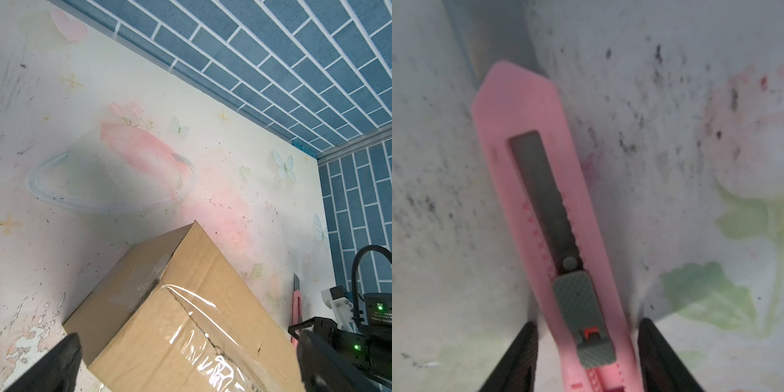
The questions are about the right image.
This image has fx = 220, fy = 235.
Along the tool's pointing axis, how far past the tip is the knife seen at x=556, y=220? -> Depth-wise, along the approach, the knife seen at x=556, y=220 lies in front of the fingers by 5 mm.
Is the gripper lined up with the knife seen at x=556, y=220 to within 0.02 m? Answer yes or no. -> No
